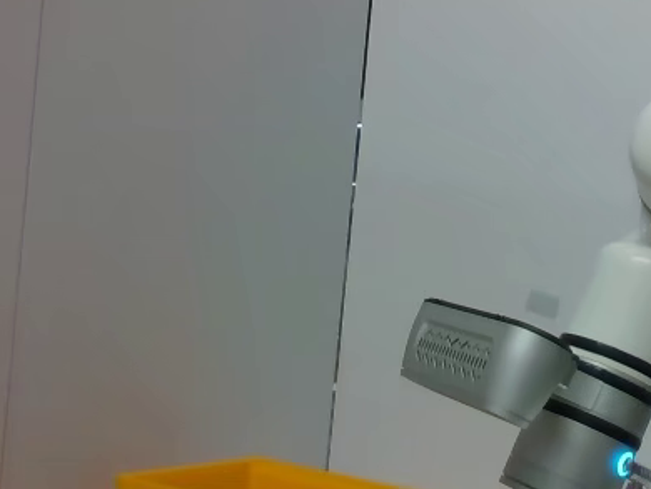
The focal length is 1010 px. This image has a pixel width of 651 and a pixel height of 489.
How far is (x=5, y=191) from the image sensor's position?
0.64m

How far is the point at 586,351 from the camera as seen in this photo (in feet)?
1.58

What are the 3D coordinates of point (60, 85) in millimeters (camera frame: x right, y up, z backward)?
(-169, 101, -677)

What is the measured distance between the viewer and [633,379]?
18.64 inches

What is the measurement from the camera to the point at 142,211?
2.450 feet

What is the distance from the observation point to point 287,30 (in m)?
0.89

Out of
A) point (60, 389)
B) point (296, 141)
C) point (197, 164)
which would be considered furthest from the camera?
point (296, 141)

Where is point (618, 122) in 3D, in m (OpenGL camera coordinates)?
(0.262, 0.109, -0.907)

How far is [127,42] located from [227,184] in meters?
0.15

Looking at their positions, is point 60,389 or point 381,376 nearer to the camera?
point 60,389

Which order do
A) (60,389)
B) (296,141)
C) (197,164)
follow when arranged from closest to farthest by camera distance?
(60,389), (197,164), (296,141)

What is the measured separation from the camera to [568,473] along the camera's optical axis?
18.19 inches

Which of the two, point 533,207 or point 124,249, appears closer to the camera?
point 124,249

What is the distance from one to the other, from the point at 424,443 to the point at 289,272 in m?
0.21

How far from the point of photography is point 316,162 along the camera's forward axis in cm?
94.2

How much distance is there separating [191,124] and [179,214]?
0.228 ft

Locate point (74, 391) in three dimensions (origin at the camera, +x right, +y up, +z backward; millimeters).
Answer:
(-169, -100, -697)

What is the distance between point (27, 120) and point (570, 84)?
49.4 centimetres

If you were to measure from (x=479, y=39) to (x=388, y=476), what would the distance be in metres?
0.42

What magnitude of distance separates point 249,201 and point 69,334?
0.22m

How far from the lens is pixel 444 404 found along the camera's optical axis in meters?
0.95

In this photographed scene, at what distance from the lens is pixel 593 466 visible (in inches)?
18.24

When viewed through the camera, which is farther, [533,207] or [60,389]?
[533,207]
